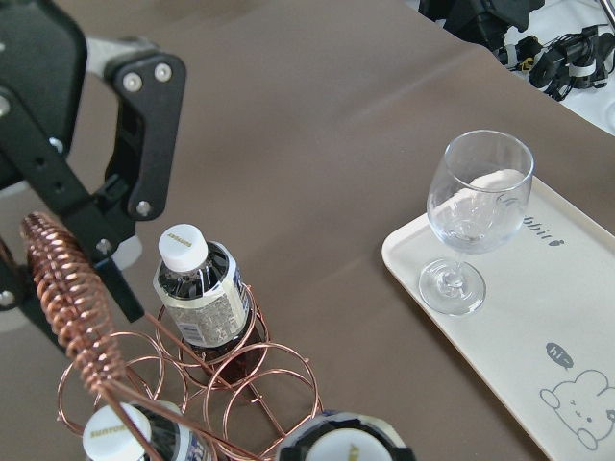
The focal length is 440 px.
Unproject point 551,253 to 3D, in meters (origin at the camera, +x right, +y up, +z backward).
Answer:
(0.268, -0.027, -0.491)

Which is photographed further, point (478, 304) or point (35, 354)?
point (35, 354)

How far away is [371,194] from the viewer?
1.887ft

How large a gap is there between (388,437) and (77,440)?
41.4cm

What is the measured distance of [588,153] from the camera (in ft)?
1.859

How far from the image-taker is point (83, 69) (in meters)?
0.131

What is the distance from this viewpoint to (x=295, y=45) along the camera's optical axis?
0.794 meters

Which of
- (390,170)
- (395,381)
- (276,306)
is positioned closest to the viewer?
(395,381)

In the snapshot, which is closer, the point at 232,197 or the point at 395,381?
the point at 395,381

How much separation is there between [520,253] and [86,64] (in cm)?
48.0

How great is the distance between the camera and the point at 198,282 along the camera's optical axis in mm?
312

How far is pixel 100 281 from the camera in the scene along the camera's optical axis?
16.1 centimetres

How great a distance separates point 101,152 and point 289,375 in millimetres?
471

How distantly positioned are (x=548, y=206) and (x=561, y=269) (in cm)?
8.6

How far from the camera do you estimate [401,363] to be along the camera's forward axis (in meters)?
0.445

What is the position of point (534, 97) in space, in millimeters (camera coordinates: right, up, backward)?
(326, 190, -639)

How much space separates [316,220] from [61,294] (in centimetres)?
42.3

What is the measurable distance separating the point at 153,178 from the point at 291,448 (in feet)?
0.335

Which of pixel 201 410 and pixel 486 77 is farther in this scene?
pixel 486 77

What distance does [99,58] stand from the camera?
0.136 meters

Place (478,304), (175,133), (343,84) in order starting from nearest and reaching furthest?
(175,133), (478,304), (343,84)

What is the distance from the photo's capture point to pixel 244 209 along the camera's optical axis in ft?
1.928

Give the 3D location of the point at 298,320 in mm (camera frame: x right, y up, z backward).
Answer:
(-11, -100, -486)
